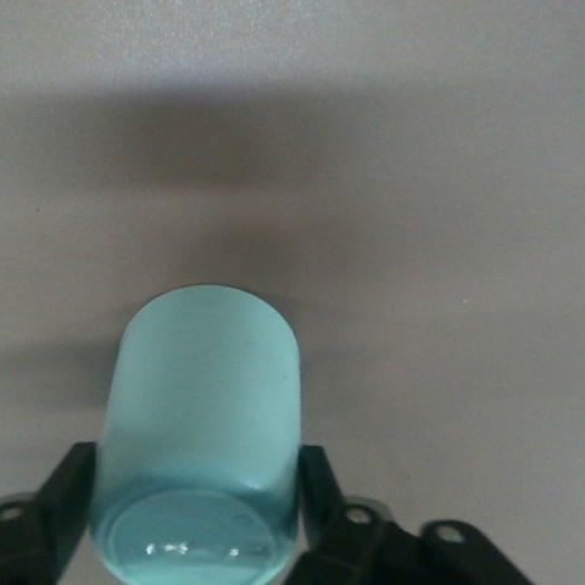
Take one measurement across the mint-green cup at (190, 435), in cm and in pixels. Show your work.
Physical span ≈ 5.9 cm
Endpoints: (104, 433), (298, 438)
Span in pixels = √((298 − 104)² + (438 − 433)²) = 194 px
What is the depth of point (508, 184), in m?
0.164
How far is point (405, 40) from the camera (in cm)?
14.4
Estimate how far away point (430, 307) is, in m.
0.185
